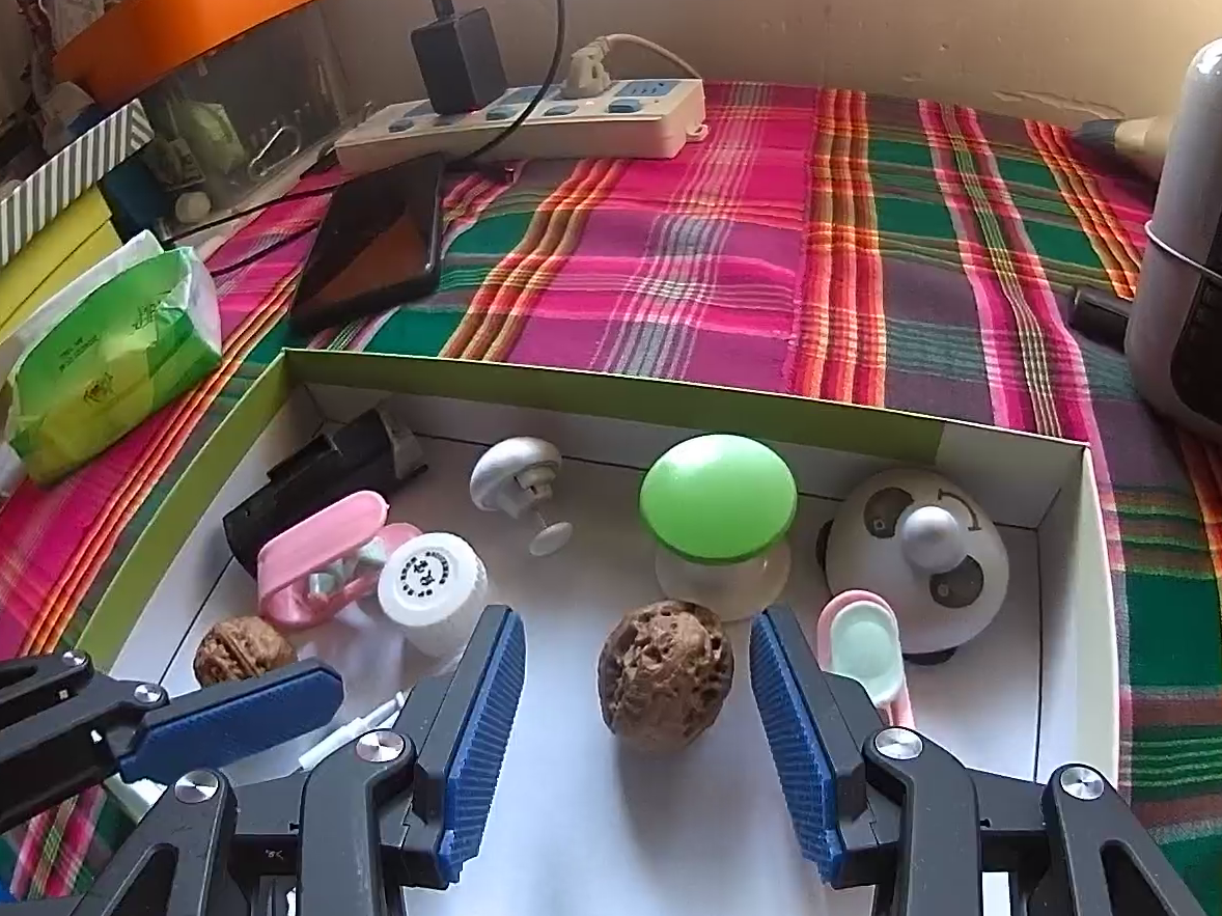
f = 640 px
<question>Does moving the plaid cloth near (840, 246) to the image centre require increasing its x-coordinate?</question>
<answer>no</answer>
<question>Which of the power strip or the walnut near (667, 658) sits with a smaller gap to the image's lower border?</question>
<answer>the walnut</answer>
